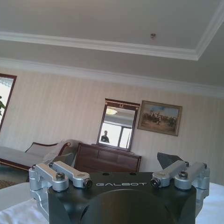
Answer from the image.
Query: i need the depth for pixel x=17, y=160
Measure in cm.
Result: 311.2 centimetres
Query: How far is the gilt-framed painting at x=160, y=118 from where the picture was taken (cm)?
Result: 366.7 centimetres
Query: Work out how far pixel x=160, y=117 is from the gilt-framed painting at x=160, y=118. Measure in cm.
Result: 1.9 centimetres
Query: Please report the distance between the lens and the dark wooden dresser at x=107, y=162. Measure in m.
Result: 3.191 metres
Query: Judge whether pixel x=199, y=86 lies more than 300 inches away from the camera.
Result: No
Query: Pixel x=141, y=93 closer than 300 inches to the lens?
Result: Yes
